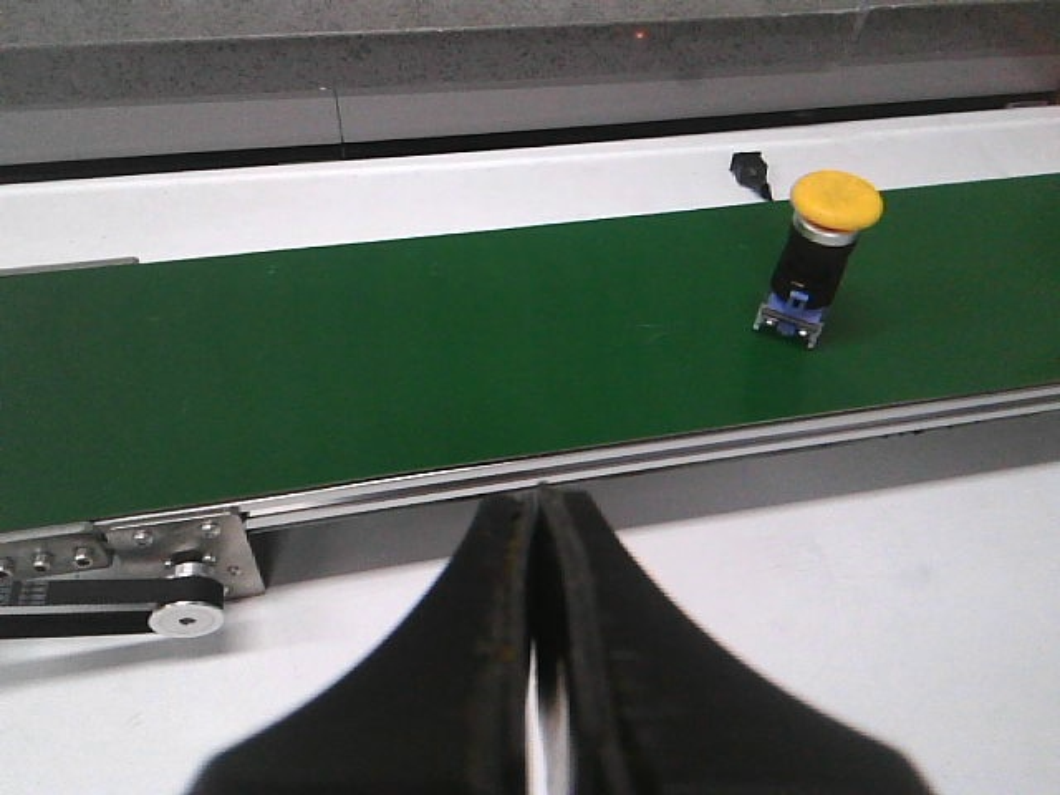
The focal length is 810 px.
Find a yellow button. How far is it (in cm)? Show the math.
Pixel: (833, 199)
Edges: (792, 201), (881, 201)
Size in pixels = 881 - 792 = 89 px
True size ≈ 3.5 cm
Distance from the camera = focal length * true size / size in pixels = 810 * 3.5 / 89 = 31.9 cm
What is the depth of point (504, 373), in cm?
36.8
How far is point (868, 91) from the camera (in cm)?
63.9
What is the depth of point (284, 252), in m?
0.417
